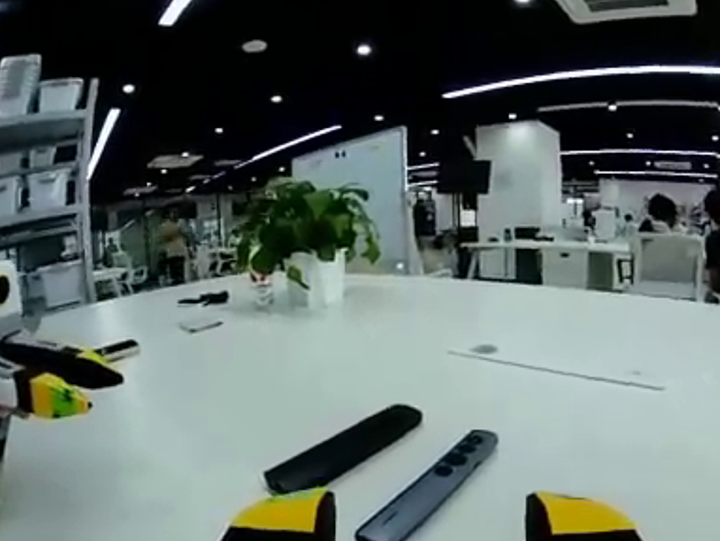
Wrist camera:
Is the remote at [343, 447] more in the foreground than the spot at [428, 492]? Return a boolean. False
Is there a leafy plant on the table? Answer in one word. Yes
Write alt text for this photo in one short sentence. A robot gripper faces a white table with two long dark objects and a potted plant in an open office.
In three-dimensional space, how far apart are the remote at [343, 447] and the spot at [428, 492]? 8.5 cm
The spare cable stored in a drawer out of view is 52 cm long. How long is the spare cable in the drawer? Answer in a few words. 52 cm long
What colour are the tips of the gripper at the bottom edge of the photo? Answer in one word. Yellow
